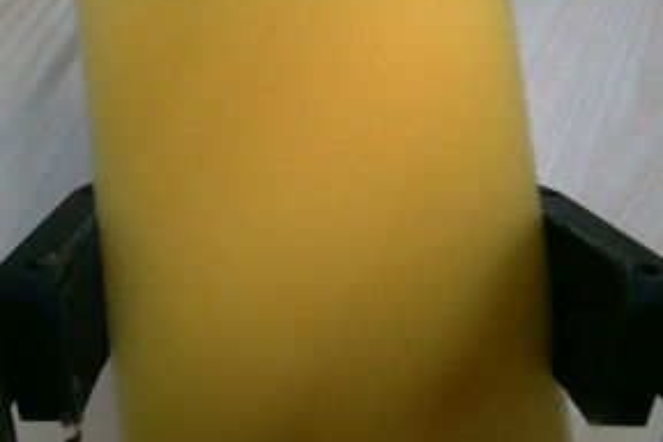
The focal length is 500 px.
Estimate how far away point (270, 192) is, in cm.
7.2
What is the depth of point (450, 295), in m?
0.073
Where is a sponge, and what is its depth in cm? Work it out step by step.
Pixel: (309, 196)
Opposite edges: (101, 228), (534, 183)
Apparent size = √((534 − 101)² + (228 − 183)²) = 435 px
Physical size ≈ 6.8 cm
Depth = focal length × physical size / apparent size = 500 × 6.8 / 435 = 7.8 cm
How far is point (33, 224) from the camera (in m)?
0.136
